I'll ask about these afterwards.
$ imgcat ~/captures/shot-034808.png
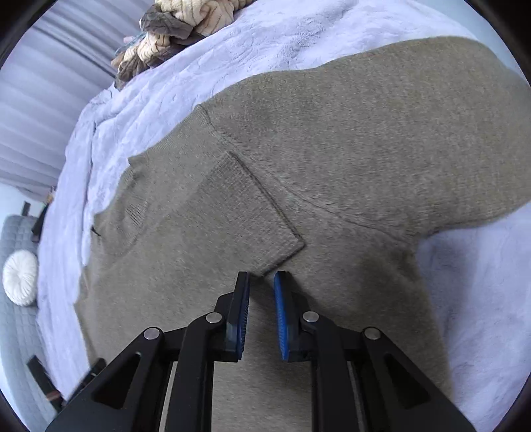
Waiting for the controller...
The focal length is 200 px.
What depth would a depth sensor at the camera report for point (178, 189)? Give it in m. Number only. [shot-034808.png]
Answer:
0.17
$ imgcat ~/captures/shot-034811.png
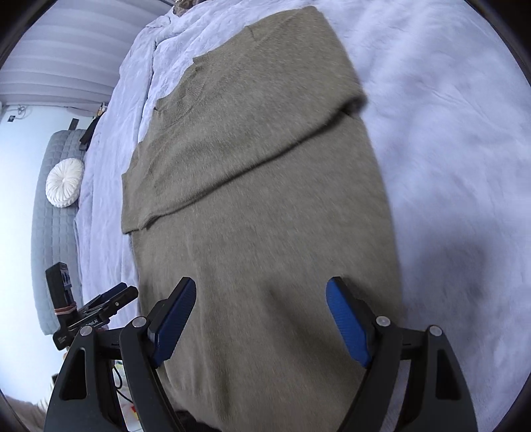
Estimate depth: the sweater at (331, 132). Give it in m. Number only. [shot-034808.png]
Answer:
0.11
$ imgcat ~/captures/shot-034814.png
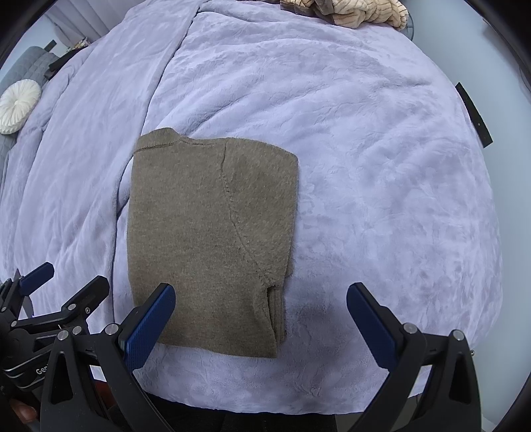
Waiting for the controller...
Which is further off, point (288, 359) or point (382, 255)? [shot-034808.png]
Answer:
point (382, 255)
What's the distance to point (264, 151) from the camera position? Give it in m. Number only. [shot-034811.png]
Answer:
0.17
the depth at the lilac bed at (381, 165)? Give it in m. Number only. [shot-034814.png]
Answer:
0.25
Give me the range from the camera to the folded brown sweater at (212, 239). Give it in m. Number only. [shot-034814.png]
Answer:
0.22
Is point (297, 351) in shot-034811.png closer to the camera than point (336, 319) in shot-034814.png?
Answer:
Yep
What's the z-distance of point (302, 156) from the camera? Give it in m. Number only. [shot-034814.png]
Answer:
0.27
